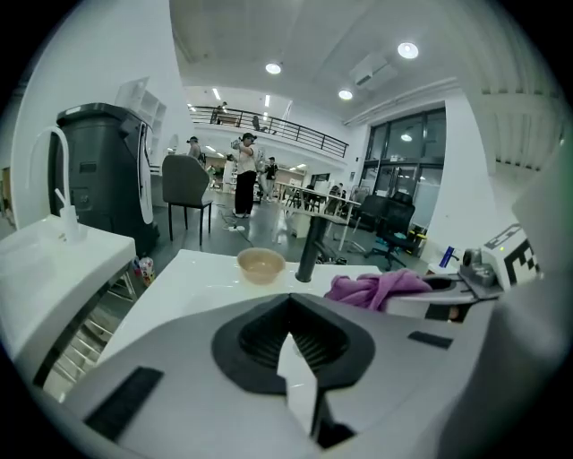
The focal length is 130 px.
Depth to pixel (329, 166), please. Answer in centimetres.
555.3 centimetres
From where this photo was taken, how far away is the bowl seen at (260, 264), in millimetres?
348 millimetres
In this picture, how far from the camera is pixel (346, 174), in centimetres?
533.0 centimetres
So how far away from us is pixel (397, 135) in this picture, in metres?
3.286 metres
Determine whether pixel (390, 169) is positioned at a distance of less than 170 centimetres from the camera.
no
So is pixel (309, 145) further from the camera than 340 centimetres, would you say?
yes
